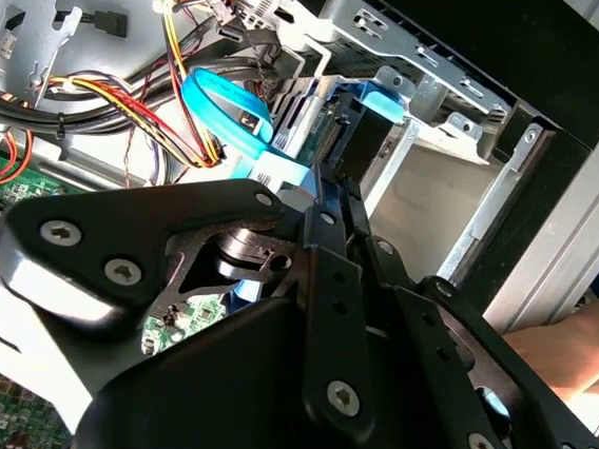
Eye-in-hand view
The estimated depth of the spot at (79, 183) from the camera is 28.9 cm.
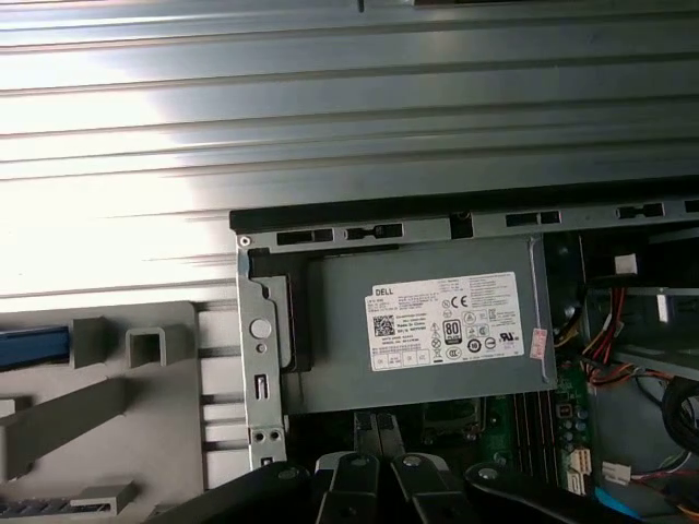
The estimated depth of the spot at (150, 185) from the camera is 37.6 cm.
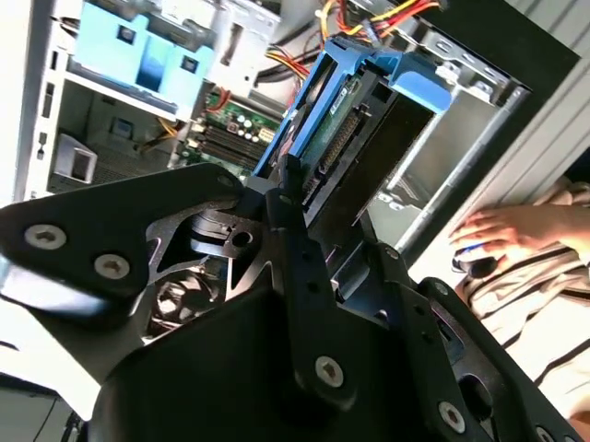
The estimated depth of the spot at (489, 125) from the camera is 30.3 cm.
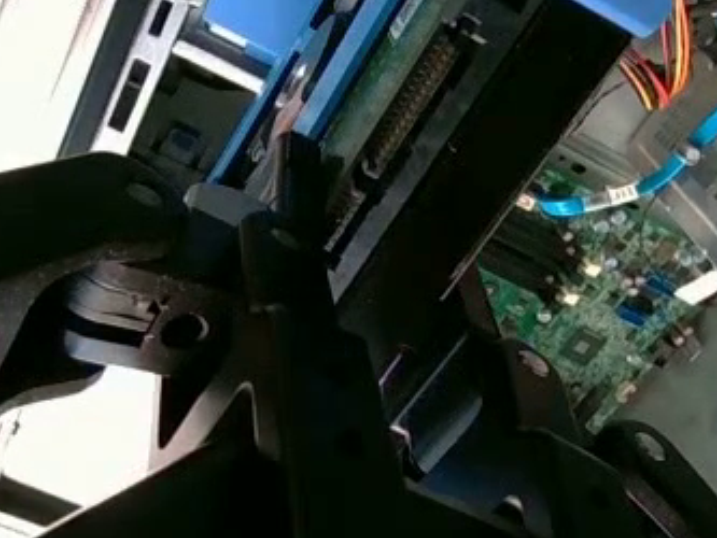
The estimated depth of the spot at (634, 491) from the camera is 11.7 cm.
